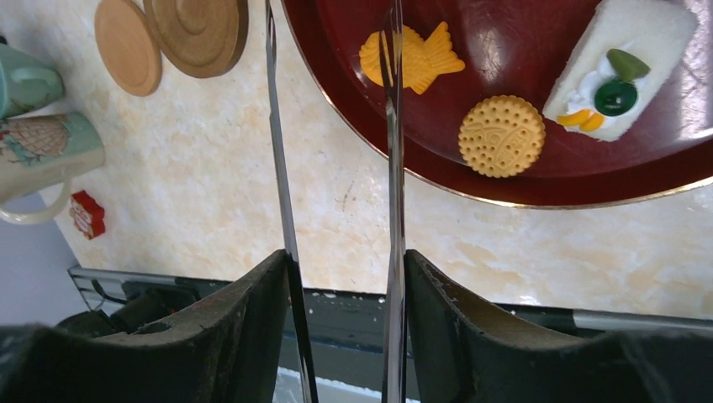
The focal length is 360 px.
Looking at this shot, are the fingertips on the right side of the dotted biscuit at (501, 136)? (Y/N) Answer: N
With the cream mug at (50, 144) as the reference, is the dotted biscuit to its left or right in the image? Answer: right
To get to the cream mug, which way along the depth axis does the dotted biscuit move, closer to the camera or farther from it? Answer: farther
